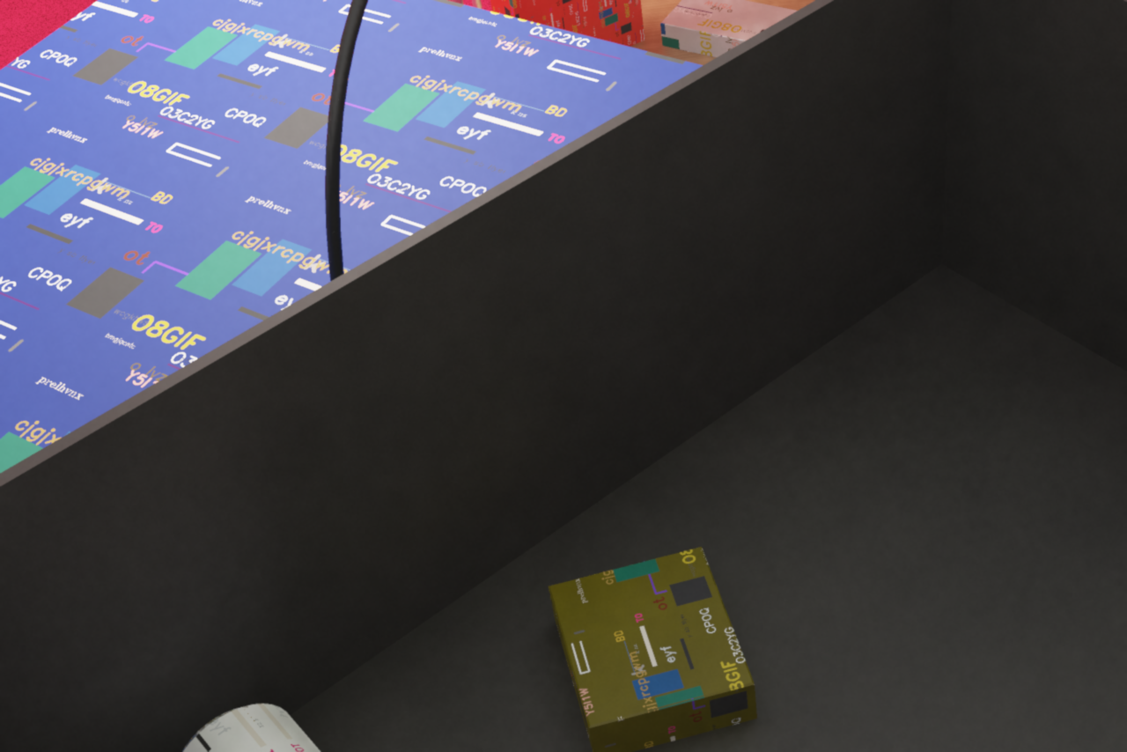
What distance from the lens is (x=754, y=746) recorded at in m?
0.769

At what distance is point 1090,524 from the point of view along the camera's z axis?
2.746 feet

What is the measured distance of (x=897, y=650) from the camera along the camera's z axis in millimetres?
797

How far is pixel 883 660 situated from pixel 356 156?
0.537 metres

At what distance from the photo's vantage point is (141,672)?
0.735 meters

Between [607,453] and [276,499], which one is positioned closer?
[276,499]

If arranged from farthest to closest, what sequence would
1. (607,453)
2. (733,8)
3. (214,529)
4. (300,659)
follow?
1. (733,8)
2. (607,453)
3. (300,659)
4. (214,529)

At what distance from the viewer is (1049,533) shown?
836mm

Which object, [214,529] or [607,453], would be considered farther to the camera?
[607,453]

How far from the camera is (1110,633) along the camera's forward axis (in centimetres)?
78.9

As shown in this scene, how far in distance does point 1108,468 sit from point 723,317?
0.687 feet

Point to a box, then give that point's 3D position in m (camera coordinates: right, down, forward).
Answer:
[652,653], at (0.041, 0.128, 0.779)

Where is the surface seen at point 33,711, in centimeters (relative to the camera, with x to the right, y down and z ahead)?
(-22.0, 13.9, 70.6)

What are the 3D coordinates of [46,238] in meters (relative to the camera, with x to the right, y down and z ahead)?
(-0.343, -0.091, 1.123)

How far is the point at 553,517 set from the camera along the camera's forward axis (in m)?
0.870

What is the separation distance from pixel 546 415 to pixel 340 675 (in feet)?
0.529

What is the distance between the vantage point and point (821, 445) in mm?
898

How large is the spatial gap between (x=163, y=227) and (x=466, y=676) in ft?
1.447
